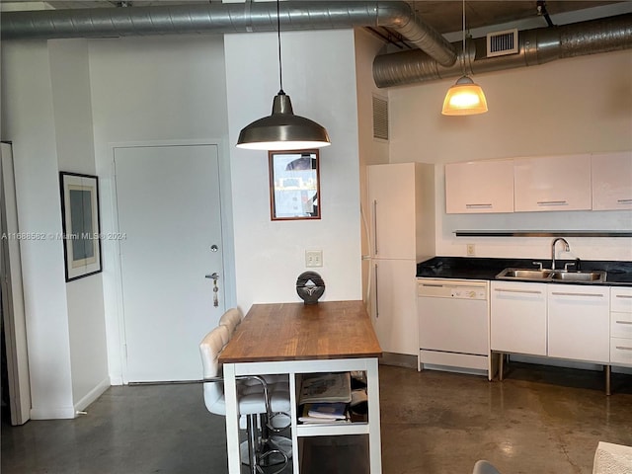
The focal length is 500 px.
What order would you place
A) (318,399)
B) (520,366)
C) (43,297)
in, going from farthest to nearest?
(520,366) > (43,297) > (318,399)

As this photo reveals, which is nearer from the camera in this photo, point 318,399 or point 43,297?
point 318,399

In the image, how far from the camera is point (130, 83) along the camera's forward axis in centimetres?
431

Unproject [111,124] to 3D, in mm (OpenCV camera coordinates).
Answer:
(-1780, -974, 4340)

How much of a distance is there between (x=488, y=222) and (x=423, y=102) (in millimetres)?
1357

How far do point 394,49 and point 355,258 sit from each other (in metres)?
2.75

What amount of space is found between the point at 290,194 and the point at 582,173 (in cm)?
246

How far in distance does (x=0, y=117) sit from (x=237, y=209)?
1.92 metres

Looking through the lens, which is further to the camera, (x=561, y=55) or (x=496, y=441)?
(x=561, y=55)

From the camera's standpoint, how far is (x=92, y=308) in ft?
13.9

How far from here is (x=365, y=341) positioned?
8.16ft

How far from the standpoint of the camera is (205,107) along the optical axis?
432 centimetres

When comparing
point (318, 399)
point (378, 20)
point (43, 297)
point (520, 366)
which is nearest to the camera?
point (318, 399)

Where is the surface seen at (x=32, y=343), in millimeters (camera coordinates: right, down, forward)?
(-2169, 811, 3816)

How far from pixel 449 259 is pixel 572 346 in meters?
1.39

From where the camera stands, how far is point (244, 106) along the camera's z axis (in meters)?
3.43

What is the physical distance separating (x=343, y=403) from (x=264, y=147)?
4.62 feet

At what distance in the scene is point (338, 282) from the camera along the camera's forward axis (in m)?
3.47

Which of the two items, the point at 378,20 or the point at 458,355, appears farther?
the point at 458,355

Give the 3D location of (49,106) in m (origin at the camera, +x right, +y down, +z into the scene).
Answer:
(-1.99, -0.98, 3.74)

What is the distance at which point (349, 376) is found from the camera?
2869 millimetres

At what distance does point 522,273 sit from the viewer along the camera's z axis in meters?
4.47

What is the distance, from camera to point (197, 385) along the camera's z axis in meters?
4.41
